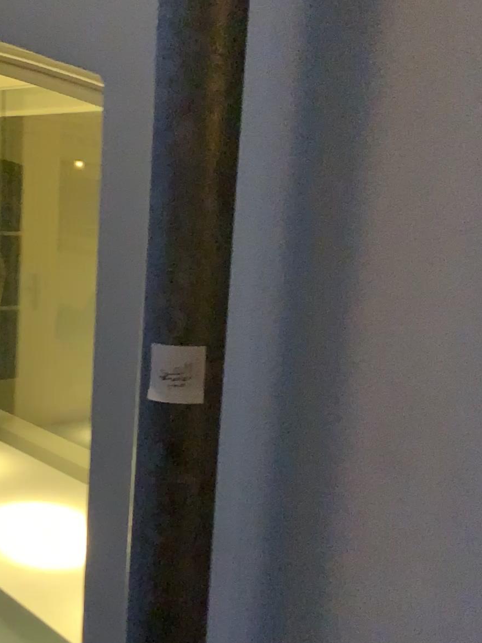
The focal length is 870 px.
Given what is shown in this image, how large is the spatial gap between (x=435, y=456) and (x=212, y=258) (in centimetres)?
24

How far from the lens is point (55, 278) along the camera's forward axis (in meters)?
2.52

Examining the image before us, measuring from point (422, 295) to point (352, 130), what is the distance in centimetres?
16

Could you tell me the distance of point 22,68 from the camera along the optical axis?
1.36m

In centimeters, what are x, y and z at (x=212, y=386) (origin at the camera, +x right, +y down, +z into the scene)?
(-3, 6, 77)

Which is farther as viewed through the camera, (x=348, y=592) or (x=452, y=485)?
(x=348, y=592)

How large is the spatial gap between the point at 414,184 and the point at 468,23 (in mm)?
130

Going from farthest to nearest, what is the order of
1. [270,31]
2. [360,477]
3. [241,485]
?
[241,485] → [270,31] → [360,477]

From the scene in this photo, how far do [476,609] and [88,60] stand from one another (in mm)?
764

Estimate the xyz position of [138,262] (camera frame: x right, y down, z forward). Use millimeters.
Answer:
(-117, -67, 992)

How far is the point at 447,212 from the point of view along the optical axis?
71cm

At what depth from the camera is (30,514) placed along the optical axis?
205cm

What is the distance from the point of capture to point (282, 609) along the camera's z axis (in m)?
0.86

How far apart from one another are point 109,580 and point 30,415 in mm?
1579

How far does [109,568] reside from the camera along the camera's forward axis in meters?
1.07

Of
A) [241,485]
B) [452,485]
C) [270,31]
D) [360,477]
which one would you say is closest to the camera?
[452,485]

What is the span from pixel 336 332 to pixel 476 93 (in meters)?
0.24

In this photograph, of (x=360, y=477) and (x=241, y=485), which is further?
(x=241, y=485)

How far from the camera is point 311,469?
0.83m

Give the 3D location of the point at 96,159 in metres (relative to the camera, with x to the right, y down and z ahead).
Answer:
(-0.17, -0.19, 1.03)

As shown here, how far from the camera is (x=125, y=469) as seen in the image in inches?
41.4

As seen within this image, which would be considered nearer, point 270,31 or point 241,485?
point 270,31

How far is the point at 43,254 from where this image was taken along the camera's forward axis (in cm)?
260
